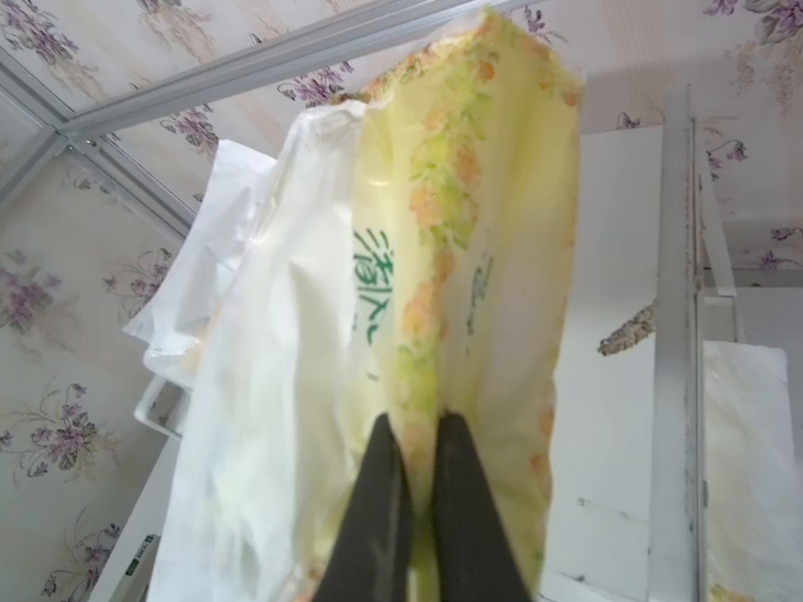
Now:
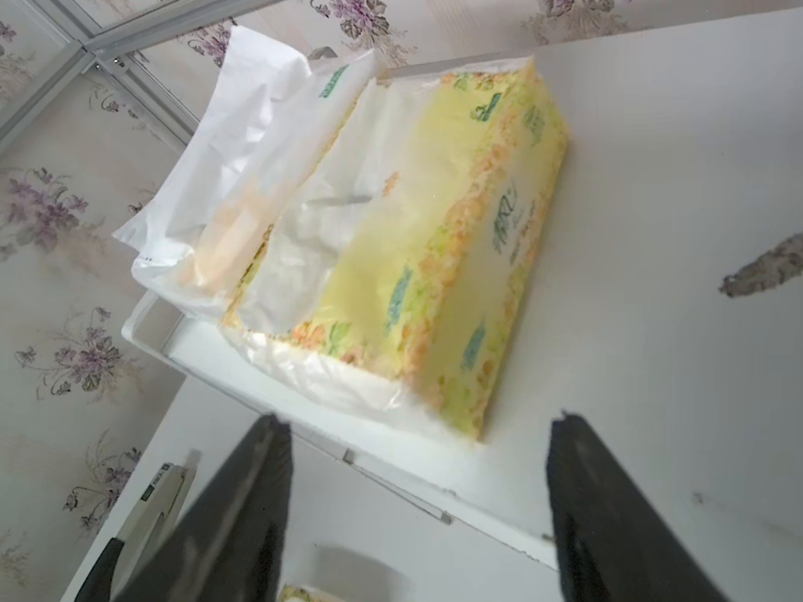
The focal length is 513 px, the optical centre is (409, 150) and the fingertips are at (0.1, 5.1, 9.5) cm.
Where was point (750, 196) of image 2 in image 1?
[618, 278]
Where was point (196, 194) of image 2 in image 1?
[197, 290]
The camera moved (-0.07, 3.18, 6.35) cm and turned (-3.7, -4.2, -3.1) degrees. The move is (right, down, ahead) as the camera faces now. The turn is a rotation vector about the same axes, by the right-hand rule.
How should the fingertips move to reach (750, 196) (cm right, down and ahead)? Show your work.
Match in image 1: (618, 278)
Lens distortion: small
With the camera's turn undone = (618, 278) rotated by (3.7, 4.2, 3.1) degrees = (653, 259)
Parallax in x = 653 - 750 = -97 px
Pixels from centre = 653 - 409 = 244 px
Depth = (focal length * move right - pixels from centre * move ahead) / parallax = (513 * (-0.07) - 244 * 6.35) / (-97) = (-35.91 - 1549.4) / (-97) = -1585.31 / (-97) = 16.3 cm
Right of the camera = (x - centre x) * depth / focal length = (750 - 409) * 16.3 / 513 = 10.8 cm
Down from the camera = (y - centre y) * depth / focal length = (196 - 150) * 16.3 / 513 = 1.5 cm
Offset = (right, down, depth) - fingertips = (10.8, 1.5, 16.3) - (0.1, 5.1, 9.5) = (10.7, -3.6, 6.8) cm
Between the fingers? no
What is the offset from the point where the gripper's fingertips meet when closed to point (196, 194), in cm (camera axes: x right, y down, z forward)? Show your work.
Match in image 1: (197, 290)
Lens distortion: small, but non-square pixels can throw off triangulation
Estimated depth: about 25.6 cm
Right of the camera = (x - centre x) * depth / focal length = (196 - 409) * 25.6 / 513 = -10.6 cm
Down from the camera = (y - centre y) * depth / focal length = (194 - 150) * 25.6 / 513 = 2.2 cm
Offset = (right, down, depth) - fingertips = (-10.6, 2.2, 25.6) - (0.1, 5.1, 9.5) = (-10.7, -2.9, 16.1) cm
Between the fingers? no
